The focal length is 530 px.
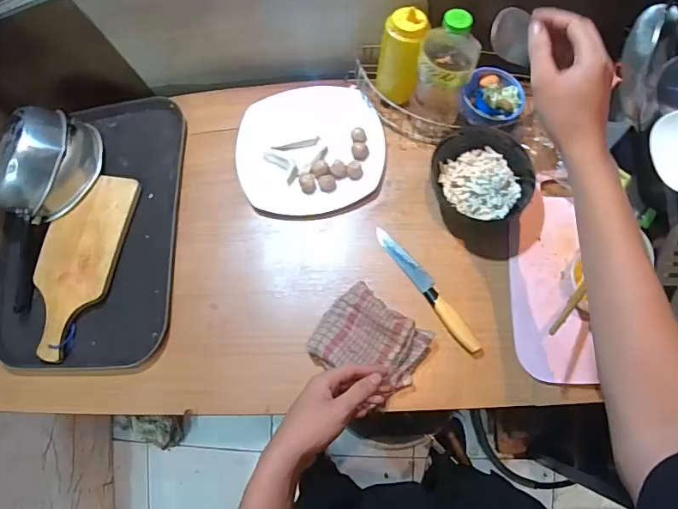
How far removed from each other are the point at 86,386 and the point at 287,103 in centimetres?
53.5

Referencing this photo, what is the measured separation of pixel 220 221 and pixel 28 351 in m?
0.379

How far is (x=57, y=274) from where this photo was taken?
0.746 m

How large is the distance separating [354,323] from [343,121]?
318 millimetres

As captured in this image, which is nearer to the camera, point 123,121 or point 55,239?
point 55,239

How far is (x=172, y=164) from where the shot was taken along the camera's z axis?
0.808 m

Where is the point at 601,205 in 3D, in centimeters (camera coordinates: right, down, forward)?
(20.2, -4.5, 37.5)

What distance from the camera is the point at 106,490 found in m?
1.337

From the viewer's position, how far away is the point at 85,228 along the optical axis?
0.759 m

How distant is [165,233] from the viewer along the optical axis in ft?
2.531

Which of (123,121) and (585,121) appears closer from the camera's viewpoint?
(585,121)

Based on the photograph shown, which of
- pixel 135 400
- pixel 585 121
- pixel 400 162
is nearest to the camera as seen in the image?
pixel 585 121

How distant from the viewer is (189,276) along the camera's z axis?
757 mm

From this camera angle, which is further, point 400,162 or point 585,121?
point 400,162

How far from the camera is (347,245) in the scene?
2.502ft

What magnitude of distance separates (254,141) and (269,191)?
92 millimetres

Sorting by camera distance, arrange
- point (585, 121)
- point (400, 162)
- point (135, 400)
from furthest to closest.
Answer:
point (400, 162) → point (135, 400) → point (585, 121)

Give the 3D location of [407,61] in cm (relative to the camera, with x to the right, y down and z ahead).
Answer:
(9.1, -27.6, 70.7)

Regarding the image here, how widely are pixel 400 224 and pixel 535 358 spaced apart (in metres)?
0.273

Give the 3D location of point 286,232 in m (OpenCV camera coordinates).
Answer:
(-0.076, -0.033, 0.770)

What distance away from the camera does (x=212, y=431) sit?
1.393 m

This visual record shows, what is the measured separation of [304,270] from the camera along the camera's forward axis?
75.5 centimetres

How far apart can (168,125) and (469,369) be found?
0.611m
